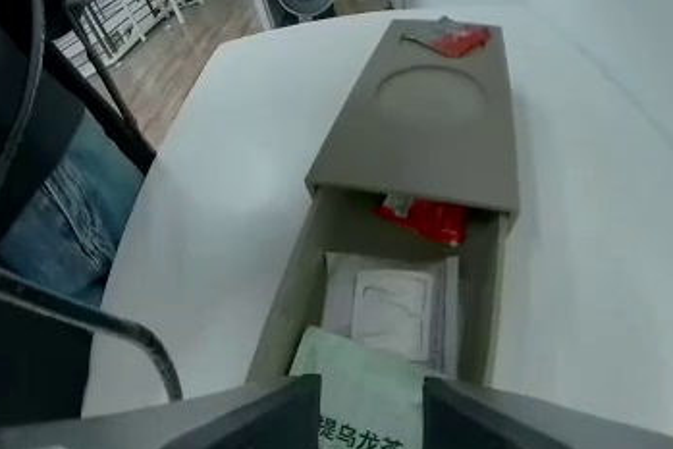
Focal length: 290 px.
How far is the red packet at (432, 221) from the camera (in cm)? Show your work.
Actual span: about 6.5 cm
Endpoints: (376, 213), (466, 227)
Span in the image = sqrt((466 - 376)^2 + (227 - 213)^2) = 91 px
Distance = focal length * actual span / span in the image = 290 * 6.5 / 91 = 20.7 cm
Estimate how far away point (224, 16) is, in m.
3.11
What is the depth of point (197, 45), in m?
2.68
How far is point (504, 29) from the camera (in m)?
0.40
